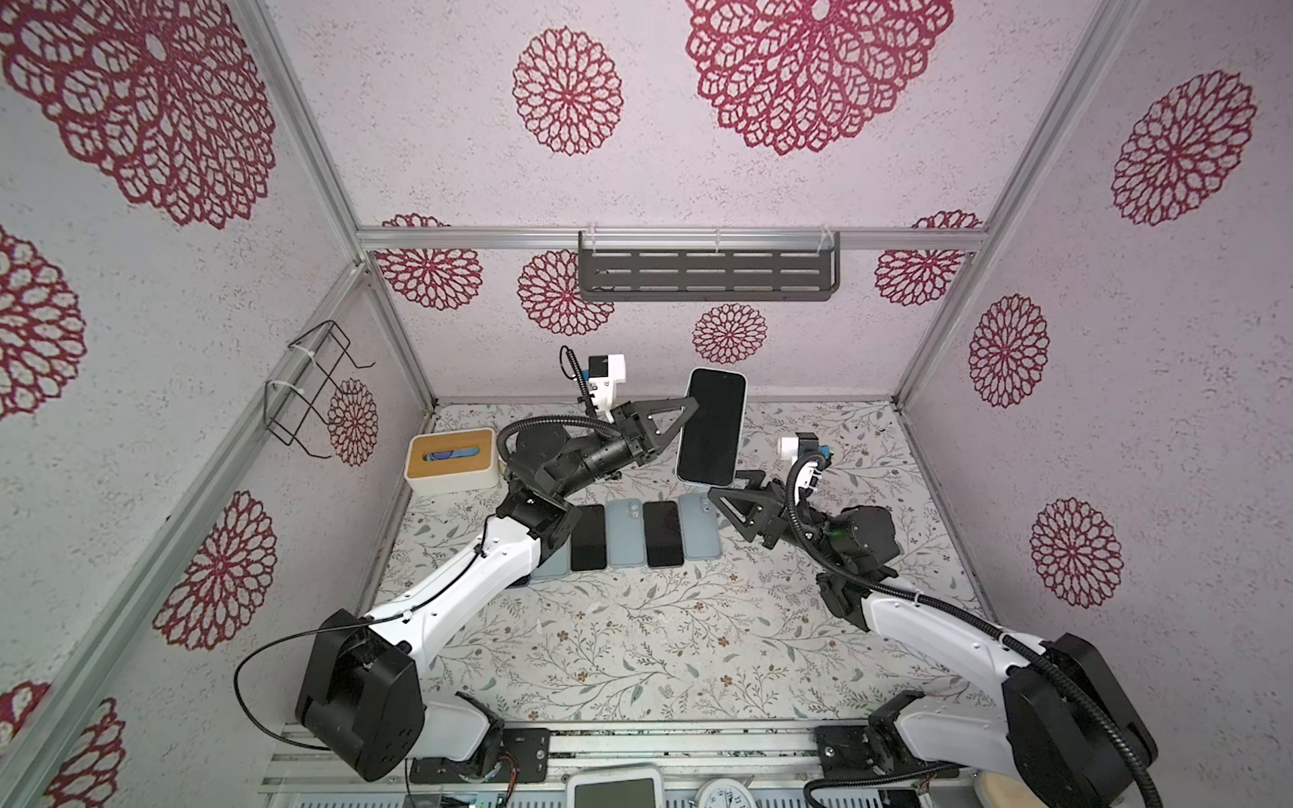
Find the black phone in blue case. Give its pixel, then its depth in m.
(664, 543), 0.979 m
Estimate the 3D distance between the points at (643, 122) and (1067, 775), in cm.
95.2
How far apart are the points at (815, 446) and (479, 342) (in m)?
0.819
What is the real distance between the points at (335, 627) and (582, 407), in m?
0.344
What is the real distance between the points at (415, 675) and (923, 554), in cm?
92.5
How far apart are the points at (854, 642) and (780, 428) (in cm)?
50.0
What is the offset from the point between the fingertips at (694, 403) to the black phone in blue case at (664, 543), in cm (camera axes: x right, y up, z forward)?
-2.4, -24.2, 34.7
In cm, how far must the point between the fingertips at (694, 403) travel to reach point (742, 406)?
6.0
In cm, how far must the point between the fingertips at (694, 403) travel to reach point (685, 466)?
8.0
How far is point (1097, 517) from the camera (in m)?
0.760
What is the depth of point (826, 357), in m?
1.192
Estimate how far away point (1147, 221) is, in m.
0.675
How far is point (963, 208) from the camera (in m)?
0.925
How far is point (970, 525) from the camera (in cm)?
104.9
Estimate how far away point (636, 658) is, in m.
0.850
